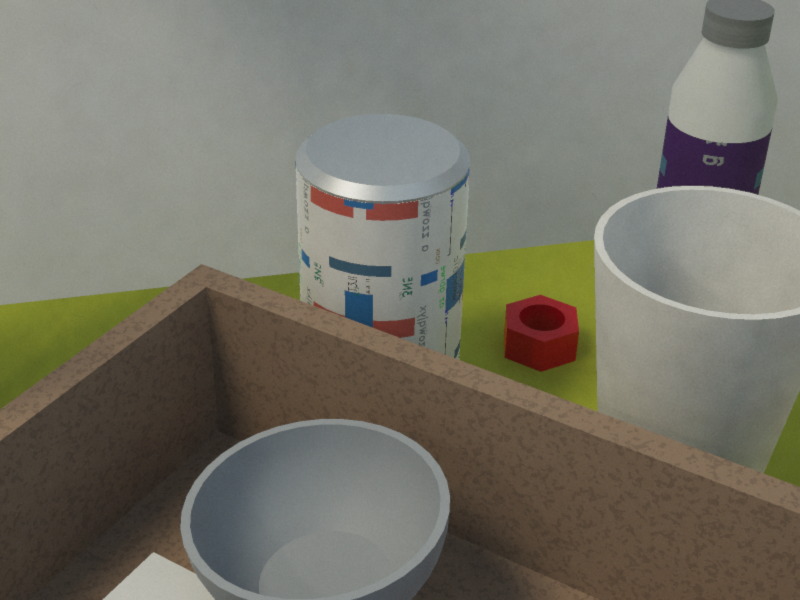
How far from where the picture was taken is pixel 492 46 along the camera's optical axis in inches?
35.14

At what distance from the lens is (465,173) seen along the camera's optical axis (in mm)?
457

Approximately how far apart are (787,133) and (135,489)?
2.294ft

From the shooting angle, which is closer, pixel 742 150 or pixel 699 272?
pixel 699 272

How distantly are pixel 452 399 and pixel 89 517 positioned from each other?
14.0 cm

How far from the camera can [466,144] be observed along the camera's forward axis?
934mm

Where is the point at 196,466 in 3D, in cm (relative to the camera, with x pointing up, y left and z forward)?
(-6.6, 8.1, 49.2)

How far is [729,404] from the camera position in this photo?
426 mm

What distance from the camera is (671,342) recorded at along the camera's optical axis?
16.33 inches

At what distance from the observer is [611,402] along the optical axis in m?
0.457

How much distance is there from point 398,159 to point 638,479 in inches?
5.75

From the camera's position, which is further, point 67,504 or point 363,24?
point 363,24

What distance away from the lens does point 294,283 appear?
0.607 m

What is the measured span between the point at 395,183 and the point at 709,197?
0.404ft

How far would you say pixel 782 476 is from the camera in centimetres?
49.8

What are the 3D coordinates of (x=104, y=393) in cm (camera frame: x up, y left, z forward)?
(-3.3, 10.4, 43.5)

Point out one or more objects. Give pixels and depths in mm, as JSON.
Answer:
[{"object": "nut", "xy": [541, 332], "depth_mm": 547}, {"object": "cup", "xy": [692, 351], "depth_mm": 413}]

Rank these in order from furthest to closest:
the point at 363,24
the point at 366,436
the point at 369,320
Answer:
1. the point at 363,24
2. the point at 369,320
3. the point at 366,436
